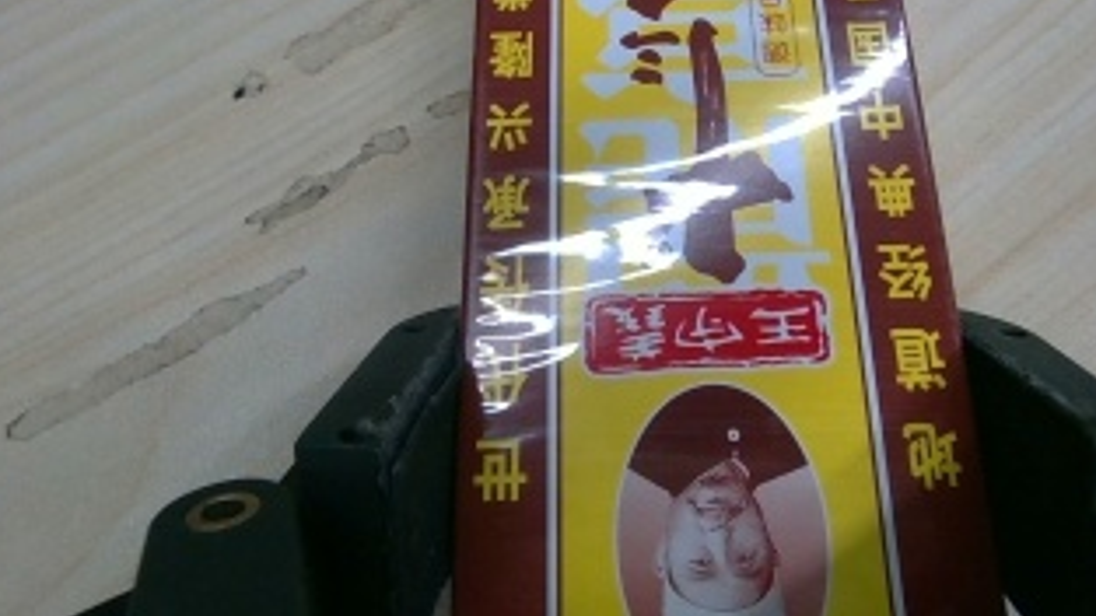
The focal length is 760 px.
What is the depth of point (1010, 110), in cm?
12.6
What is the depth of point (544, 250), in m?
0.08
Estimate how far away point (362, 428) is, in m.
0.07
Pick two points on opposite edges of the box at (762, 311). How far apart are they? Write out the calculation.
Physical size ≈ 5.1 cm
Opposite edges: (467, 311), (954, 311)
Size in pixels = 954 - 467 = 487 px
